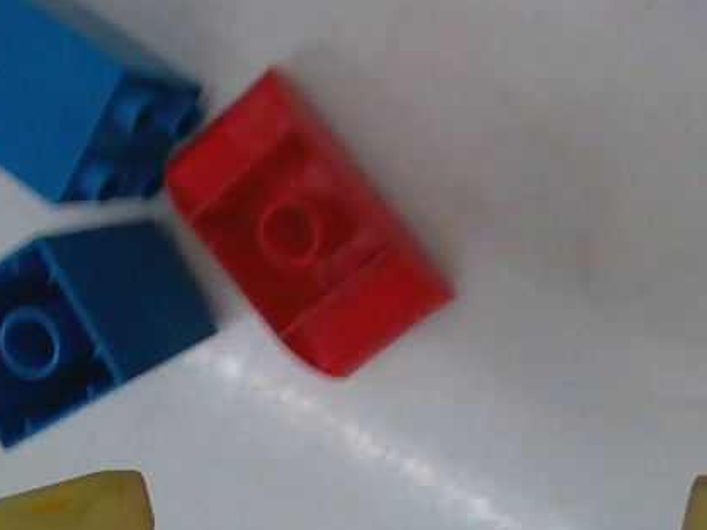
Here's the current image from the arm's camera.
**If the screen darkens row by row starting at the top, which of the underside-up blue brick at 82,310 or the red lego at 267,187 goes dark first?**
The red lego

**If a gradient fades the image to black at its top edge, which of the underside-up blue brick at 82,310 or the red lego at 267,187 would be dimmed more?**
The red lego

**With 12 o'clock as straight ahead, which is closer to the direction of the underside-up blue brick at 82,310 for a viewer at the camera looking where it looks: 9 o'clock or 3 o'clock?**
9 o'clock

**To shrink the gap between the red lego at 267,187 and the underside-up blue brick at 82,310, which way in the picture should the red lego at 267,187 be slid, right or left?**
Left

